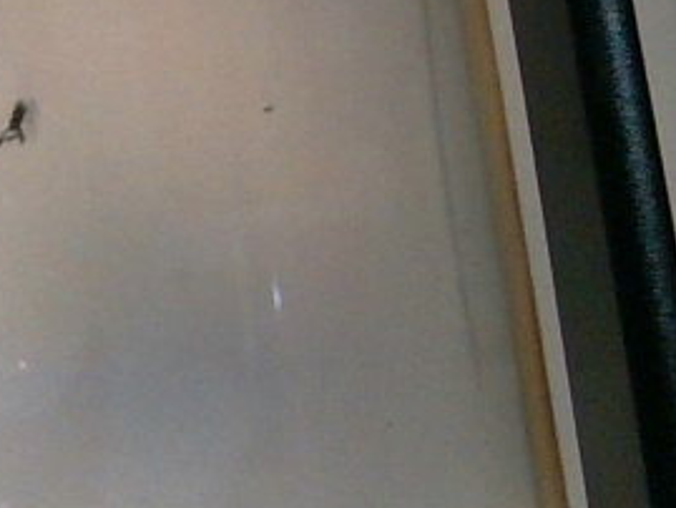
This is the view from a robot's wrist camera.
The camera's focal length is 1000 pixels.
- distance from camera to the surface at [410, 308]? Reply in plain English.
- About 10.1 inches.
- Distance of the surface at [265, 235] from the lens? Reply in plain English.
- Around 9.8 inches.
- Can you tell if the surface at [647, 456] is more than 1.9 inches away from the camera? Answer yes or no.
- Yes.
